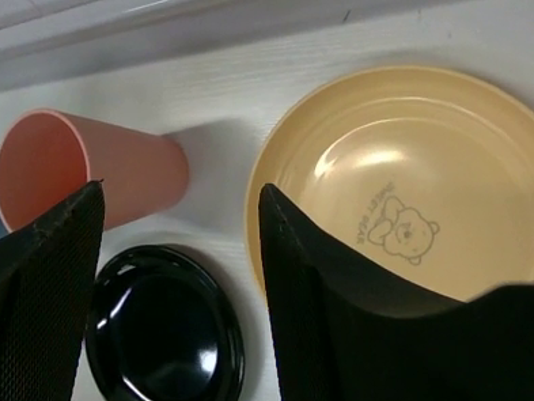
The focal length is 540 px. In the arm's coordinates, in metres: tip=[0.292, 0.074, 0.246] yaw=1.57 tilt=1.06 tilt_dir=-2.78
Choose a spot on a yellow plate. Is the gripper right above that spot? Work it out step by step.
Yellow plate: pixel (420, 165)
Going straight down, the gripper lands at: (384, 179)
Gap right in the image: about 0.022 m
Gap up in the image: about 0.009 m
Image right, in the arm's axes = (cos(yaw), sin(yaw)) = (cos(1.57), sin(1.57)) = (0.001, 1.000)
Image up, in the arm's axes = (-sin(yaw), cos(yaw)) = (-1.000, 0.001)
Move = gap right * image right + gap up * image up = 0.022 * (0.001, 1.000) + 0.009 * (-1.000, 0.001) = (-0.009, 0.022) m
New position = tip + move = (0.292, 0.074) + (-0.009, 0.022) = (0.283, 0.096) m
Length of the move = sqrt((-0.009)^2 + 0.022^2) = 0.024 m
Lined up (within 0.02 m)? 0.024 >= 0.02, so no
